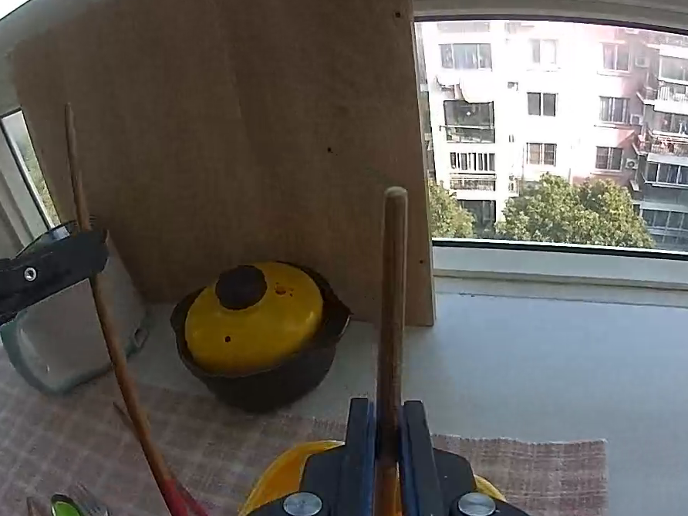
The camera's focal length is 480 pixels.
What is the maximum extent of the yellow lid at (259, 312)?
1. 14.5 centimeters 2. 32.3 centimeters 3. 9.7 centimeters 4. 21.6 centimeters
1. 14.5 centimeters
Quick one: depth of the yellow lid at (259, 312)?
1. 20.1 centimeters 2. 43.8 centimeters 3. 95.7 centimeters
2. 43.8 centimeters
